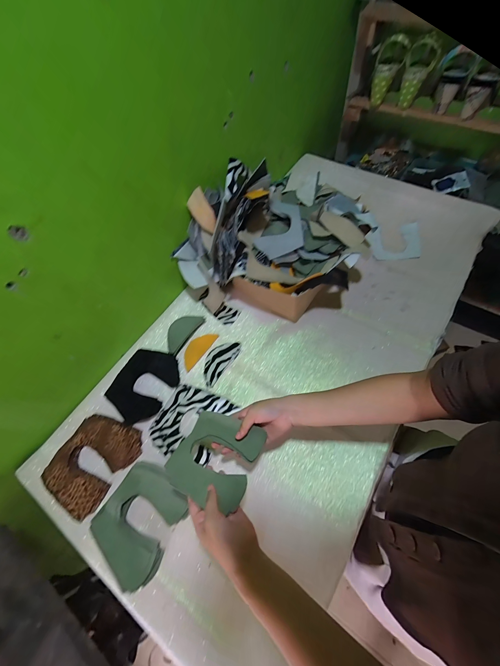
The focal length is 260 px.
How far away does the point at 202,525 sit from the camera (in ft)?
1.174

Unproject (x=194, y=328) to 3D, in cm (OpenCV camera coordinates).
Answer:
(-13.6, -1.1, 63.9)

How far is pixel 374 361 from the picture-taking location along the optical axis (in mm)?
573

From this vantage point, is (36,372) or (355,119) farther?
(355,119)

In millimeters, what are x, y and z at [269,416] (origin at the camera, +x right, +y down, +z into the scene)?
(32, 137, 426)

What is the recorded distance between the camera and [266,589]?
11.97 inches

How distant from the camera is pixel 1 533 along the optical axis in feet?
1.645

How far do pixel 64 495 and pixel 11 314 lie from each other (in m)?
0.339

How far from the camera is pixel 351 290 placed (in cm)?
64.7

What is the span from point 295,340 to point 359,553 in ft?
1.377

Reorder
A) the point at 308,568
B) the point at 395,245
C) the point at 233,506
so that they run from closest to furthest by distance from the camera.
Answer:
the point at 233,506 < the point at 308,568 < the point at 395,245

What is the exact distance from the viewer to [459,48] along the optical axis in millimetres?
625

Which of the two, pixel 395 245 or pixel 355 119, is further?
pixel 355 119

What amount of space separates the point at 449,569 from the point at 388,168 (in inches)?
43.53

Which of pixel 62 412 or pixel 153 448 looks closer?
pixel 153 448

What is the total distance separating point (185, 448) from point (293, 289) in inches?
14.73

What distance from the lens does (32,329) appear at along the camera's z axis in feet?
1.422

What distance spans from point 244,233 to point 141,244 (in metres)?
0.221

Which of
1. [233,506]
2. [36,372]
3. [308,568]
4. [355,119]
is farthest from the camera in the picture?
[355,119]

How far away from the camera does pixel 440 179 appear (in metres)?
0.836

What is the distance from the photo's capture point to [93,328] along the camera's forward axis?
1.707 ft

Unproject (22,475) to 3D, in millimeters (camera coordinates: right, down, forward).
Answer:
(-460, 288, 524)

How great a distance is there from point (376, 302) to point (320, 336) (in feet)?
0.553
